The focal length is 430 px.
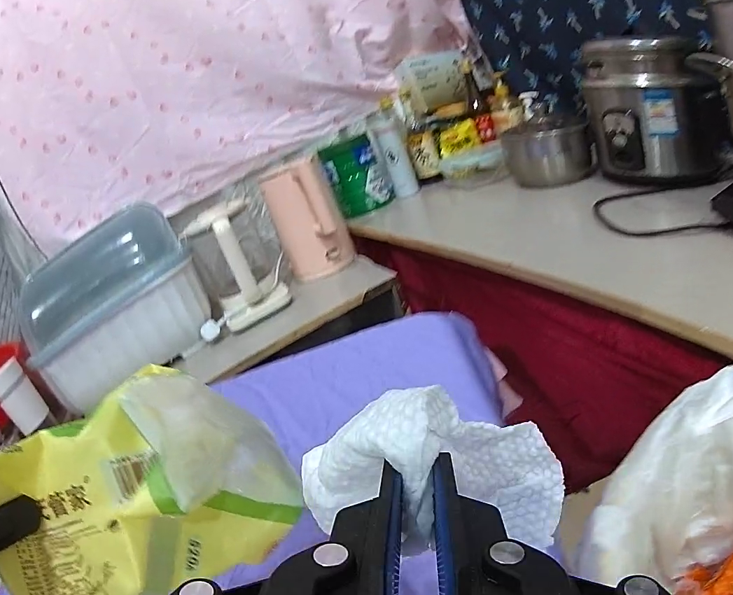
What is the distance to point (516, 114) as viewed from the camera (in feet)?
3.227

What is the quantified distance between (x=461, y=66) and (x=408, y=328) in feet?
2.801

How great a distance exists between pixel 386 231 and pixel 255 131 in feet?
1.404

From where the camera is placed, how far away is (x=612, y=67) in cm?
54.7

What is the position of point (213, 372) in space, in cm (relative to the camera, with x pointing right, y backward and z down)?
(-26.6, -70.8, 12.0)

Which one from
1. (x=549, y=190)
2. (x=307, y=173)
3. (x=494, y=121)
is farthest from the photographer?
(x=494, y=121)

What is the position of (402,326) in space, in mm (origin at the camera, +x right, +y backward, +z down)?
(46, -549, 37)

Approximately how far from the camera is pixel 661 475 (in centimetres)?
21.7

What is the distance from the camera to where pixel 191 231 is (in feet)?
2.624

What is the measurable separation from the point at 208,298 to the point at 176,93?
48.0cm

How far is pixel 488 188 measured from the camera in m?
0.868

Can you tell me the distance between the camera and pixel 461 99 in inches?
43.61

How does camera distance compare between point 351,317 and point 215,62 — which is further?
point 215,62

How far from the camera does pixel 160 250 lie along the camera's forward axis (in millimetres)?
781

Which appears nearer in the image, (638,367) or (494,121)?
(638,367)

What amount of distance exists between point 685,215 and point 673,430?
0.402 metres

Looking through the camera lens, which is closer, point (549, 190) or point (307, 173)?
point (549, 190)

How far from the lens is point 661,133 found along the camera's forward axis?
52.8cm

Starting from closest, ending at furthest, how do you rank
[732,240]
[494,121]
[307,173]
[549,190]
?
[732,240] < [549,190] < [307,173] < [494,121]

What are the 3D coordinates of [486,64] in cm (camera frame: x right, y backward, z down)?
(33.4, -114.4, -72.0)

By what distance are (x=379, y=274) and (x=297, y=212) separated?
0.694ft

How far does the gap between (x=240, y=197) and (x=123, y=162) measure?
30.2cm

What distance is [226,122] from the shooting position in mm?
919
